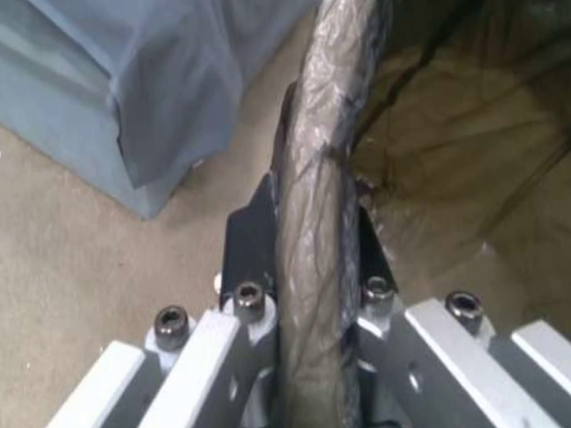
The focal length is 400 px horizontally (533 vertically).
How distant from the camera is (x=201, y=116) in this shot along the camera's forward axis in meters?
0.462

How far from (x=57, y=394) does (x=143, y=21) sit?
33.5 centimetres

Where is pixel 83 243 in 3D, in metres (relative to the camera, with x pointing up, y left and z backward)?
(-0.032, 0.287, -0.553)

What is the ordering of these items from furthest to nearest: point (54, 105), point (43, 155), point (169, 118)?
1. point (43, 155)
2. point (54, 105)
3. point (169, 118)

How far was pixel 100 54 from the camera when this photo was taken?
0.361m

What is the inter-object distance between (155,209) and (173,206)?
0.034 meters

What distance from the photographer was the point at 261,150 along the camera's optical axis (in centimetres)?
69.7

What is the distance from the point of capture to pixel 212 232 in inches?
23.57

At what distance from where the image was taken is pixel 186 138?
1.528ft

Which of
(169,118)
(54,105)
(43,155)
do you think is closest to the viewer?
(169,118)

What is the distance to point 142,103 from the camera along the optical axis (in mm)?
387

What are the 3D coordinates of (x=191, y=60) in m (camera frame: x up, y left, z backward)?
(0.122, 0.100, -0.415)

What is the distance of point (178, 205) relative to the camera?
610 mm

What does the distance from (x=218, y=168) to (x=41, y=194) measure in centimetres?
27.2

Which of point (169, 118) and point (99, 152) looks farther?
point (99, 152)

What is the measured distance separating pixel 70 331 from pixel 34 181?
21.2 centimetres

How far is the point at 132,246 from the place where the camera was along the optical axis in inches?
22.20

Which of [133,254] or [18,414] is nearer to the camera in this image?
[18,414]

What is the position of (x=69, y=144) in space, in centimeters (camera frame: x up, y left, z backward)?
(7.5, 31.3, -55.3)

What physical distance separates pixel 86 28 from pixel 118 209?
269 millimetres

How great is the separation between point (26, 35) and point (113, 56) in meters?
0.143

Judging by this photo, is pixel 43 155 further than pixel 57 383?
Yes

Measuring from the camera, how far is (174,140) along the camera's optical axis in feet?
1.482
